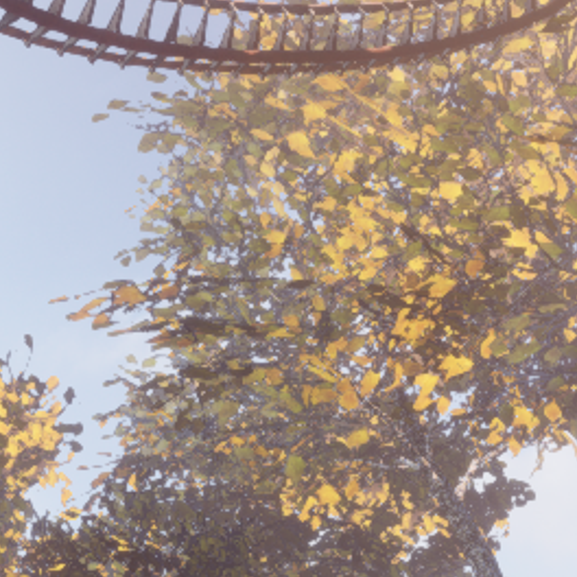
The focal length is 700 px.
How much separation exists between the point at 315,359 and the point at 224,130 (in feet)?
50.4

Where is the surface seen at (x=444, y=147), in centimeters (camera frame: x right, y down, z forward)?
(518, -493, 2565)

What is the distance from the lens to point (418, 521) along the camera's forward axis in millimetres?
41111

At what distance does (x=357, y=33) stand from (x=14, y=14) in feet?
35.6

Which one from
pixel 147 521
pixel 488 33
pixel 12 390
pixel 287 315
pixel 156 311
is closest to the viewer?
pixel 488 33

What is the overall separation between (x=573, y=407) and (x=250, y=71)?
21280mm

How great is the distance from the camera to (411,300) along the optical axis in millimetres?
27981

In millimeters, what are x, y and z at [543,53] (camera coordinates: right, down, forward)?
(10343, -9919, 31683)

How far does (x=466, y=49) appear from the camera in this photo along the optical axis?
25286mm

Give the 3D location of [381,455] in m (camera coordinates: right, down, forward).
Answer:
(5.18, 10.04, 43.80)

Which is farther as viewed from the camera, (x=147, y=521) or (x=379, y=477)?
(x=379, y=477)

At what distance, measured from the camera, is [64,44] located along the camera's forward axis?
57.1 feet

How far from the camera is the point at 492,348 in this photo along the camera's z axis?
27.9 meters

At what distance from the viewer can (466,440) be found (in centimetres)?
4453

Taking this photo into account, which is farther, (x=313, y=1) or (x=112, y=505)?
(x=313, y=1)

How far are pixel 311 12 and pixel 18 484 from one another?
40.0 m

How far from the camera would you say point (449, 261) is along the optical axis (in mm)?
29503

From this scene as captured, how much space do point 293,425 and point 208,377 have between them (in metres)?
5.42

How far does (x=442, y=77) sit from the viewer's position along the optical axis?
31.2 metres

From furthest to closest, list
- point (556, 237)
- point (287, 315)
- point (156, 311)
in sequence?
point (156, 311)
point (287, 315)
point (556, 237)

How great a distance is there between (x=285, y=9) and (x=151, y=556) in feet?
73.1

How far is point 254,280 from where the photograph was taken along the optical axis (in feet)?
96.4

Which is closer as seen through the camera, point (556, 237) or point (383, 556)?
point (556, 237)
